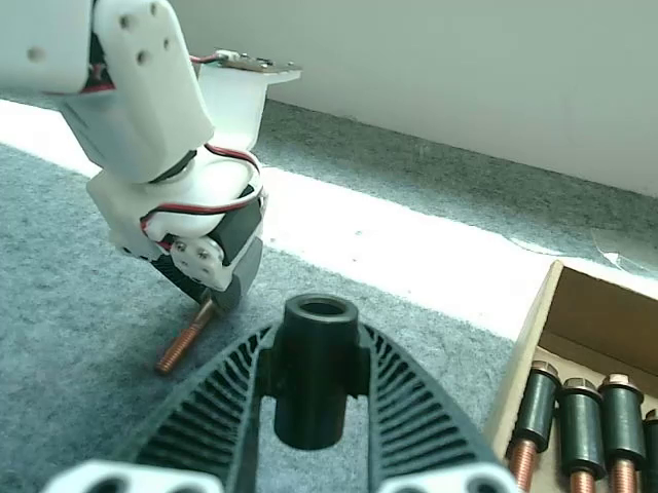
1. How far is the surface at 380,165 beyond the surface at 449,330 as seen from the camera in mm?
145 mm
2. Quick check: how far is the surface at 289,393 from the surface at 380,165 in mm?
322 mm
3. what depth is the surface at 332,465 at
Give it in mm.
209 mm
4. The surface at 546,126 — depth in mm?
420 mm
5. For this image, determine the depth of the surface at 289,393. Give it in mm.
123 mm
6. Can you tell if the surface at 367,53 is closer to the camera than the surface at 398,286?
no
7. Between the surface at 367,53 and the surface at 332,465, how far is it in mm?
372 mm
